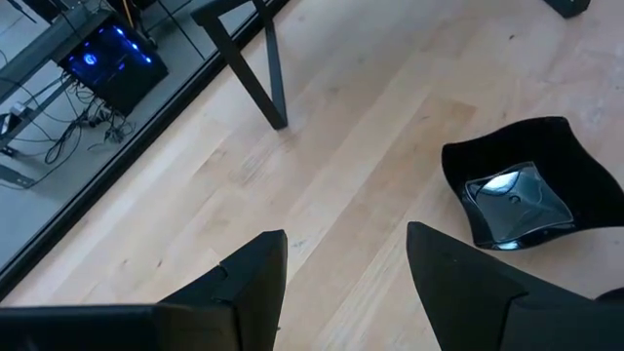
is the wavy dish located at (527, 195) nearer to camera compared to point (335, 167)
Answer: yes
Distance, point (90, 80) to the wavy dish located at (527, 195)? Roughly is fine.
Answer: 98 inches
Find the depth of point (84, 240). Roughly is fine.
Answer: 15 inches
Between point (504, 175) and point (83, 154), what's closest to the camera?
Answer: point (504, 175)
